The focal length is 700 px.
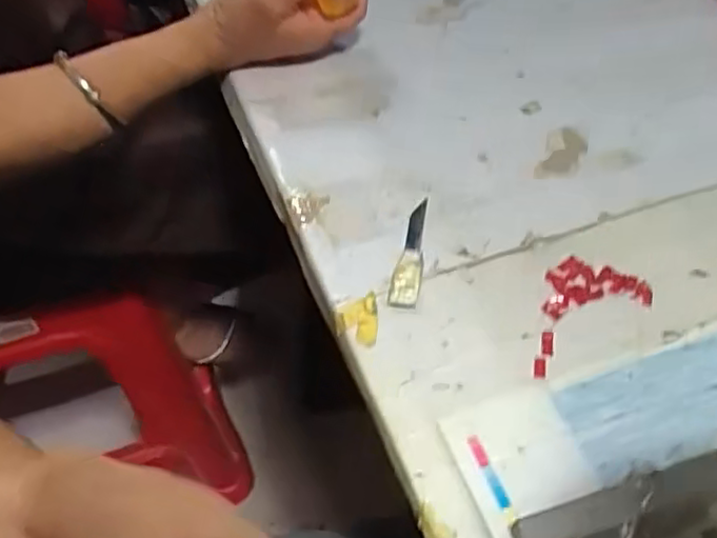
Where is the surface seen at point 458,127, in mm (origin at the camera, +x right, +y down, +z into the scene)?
(67, -95, 462)

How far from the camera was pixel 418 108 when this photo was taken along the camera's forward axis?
0.467 metres

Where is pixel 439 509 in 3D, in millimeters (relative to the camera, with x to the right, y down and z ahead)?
(34, 100, 290)

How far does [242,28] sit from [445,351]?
26.8 cm

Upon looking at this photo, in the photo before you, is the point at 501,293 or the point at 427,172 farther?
the point at 427,172

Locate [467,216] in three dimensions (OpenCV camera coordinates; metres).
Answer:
(0.063, -0.030, 0.395)

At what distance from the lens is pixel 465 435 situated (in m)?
0.312

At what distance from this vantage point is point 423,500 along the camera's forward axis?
0.294 m

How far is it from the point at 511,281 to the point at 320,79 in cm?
22.1

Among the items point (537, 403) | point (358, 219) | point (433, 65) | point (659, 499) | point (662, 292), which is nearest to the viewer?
point (659, 499)

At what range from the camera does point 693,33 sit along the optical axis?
0.484 metres

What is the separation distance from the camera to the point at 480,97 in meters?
0.471

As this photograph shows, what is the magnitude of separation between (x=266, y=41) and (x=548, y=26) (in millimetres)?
221

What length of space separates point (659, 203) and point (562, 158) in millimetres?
65

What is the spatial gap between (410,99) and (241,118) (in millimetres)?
117

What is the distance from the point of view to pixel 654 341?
1.112ft

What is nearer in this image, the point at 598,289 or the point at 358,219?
the point at 598,289

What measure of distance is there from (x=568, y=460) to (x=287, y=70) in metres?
0.338

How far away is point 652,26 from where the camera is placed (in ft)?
1.635

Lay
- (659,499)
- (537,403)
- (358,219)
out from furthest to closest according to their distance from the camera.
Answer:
(358,219) > (537,403) > (659,499)

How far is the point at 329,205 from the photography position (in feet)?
1.359

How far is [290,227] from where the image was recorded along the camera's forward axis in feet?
1.351
